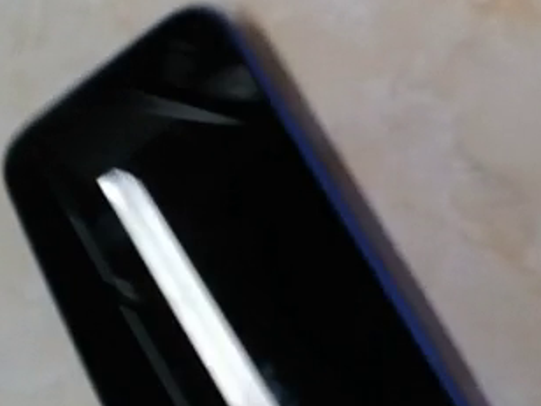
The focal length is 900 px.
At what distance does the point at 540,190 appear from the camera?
0.183 metres

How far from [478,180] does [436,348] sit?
0.123 feet

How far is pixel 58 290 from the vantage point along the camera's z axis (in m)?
0.210

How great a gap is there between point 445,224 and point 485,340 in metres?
0.027

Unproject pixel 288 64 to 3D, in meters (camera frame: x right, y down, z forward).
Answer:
(0.004, -0.033, 0.214)

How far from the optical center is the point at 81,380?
0.696 feet

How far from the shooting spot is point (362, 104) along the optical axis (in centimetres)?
20.4

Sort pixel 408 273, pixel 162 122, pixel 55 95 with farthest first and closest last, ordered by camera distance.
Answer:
pixel 55 95
pixel 162 122
pixel 408 273

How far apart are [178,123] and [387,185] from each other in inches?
2.01

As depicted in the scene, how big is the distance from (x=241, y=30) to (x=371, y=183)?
5.4cm

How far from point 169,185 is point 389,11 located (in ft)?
0.214

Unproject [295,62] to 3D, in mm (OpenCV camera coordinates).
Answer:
(6, -34, 214)

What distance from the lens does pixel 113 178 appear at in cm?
21.2

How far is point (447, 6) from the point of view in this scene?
0.666ft

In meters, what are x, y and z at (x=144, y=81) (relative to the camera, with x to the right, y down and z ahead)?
(-0.030, -0.029, 0.216)

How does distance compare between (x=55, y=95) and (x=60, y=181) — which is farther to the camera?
(x=55, y=95)

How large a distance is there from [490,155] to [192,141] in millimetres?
68

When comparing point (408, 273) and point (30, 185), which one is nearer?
point (408, 273)

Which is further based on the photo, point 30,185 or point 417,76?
point 30,185

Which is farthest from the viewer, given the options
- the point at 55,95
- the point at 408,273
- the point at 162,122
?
the point at 55,95

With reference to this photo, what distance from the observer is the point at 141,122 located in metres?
0.214

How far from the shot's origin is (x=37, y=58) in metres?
0.245

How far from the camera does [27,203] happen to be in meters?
0.220
